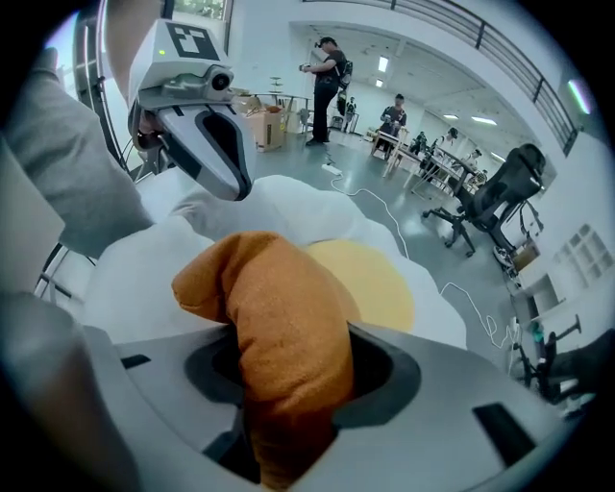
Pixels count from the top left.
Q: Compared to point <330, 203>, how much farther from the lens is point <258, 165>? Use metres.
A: roughly 0.85 meters
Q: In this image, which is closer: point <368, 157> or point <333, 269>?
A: point <333, 269>
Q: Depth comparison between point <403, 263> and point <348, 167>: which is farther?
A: point <348, 167>
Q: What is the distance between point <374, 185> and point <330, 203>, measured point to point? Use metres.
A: roughly 1.25 meters
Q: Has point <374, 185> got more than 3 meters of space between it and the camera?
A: no
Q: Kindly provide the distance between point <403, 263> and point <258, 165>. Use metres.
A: roughly 1.50 meters
